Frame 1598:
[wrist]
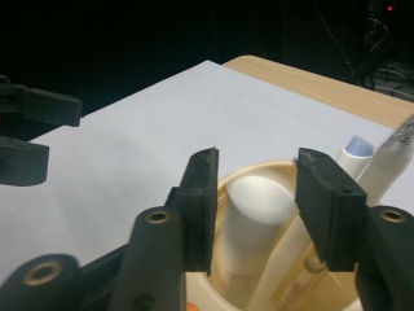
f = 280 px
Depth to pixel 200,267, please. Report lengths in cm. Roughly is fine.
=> about 7 centimeters
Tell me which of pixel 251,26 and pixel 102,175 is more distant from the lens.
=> pixel 251,26
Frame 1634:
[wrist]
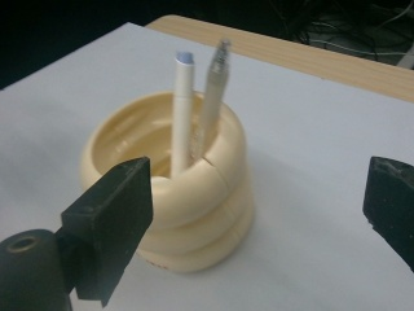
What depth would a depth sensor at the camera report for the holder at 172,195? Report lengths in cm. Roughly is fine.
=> about 14 centimeters
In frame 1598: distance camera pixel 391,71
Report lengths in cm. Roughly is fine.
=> about 158 centimeters
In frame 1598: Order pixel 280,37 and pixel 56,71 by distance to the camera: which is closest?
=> pixel 56,71
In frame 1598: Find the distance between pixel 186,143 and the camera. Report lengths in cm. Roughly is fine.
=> about 35 centimeters
